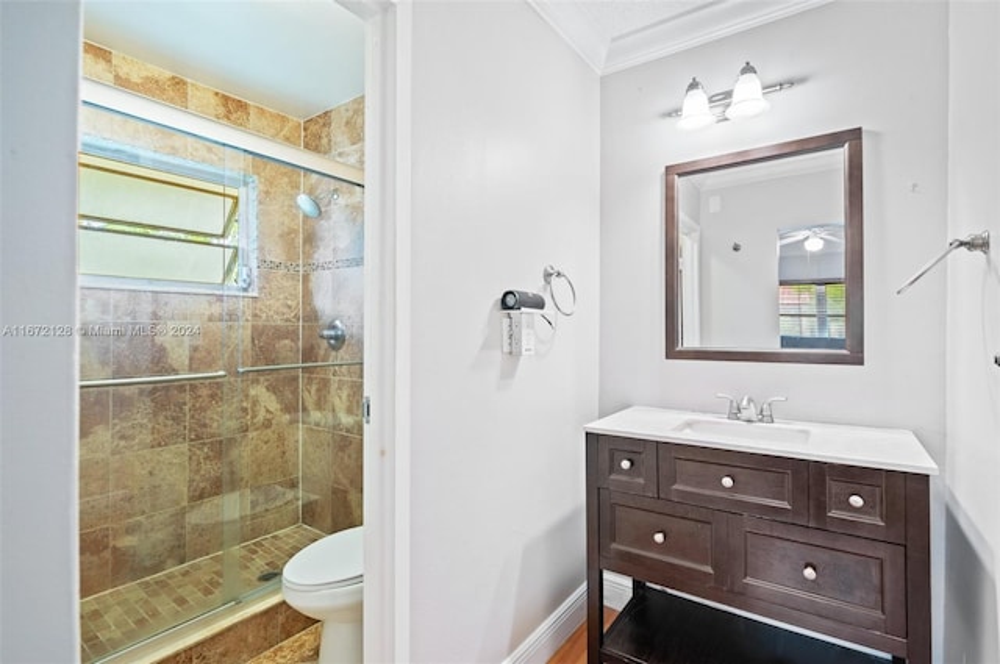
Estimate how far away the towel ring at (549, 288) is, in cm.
188.6
